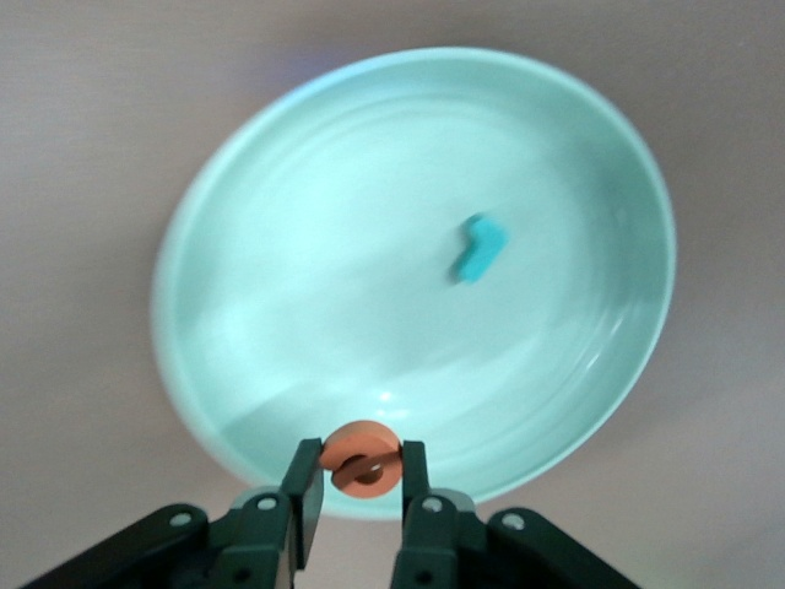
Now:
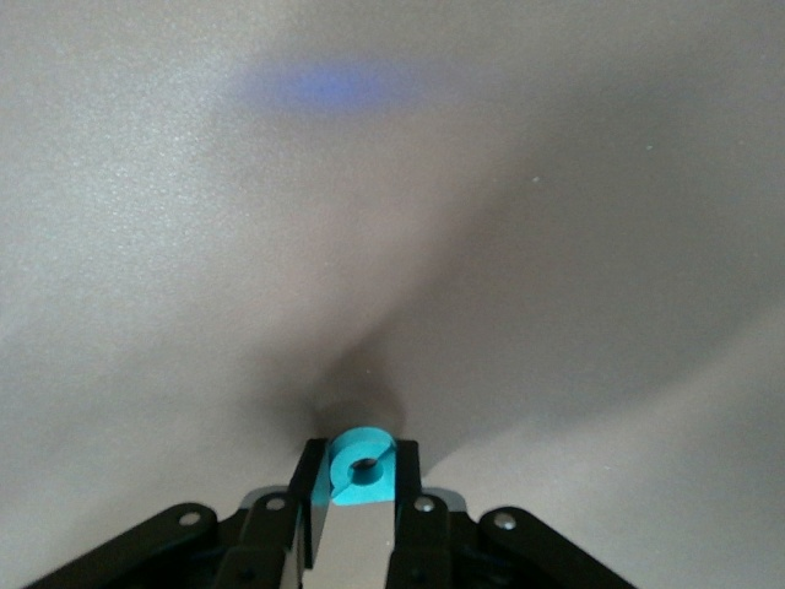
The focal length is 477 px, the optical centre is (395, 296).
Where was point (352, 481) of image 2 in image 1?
moved
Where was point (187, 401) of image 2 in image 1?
out of view
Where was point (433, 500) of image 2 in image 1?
on the gripper
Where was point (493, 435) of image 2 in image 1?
out of view
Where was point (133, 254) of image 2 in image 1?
out of view
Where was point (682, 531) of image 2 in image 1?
out of view
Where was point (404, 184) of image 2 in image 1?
out of view
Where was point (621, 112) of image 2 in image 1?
[64, 547]
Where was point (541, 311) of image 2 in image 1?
out of view
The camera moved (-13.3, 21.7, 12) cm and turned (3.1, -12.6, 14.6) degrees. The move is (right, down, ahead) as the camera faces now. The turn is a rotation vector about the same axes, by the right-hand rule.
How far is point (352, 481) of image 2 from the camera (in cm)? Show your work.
Match in image 1: it moved, so can't triangulate
Depth by eye: about 14.9 cm
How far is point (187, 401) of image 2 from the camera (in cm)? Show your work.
Match in image 1: out of view, so can't triangulate
Depth by eye: about 15.1 cm
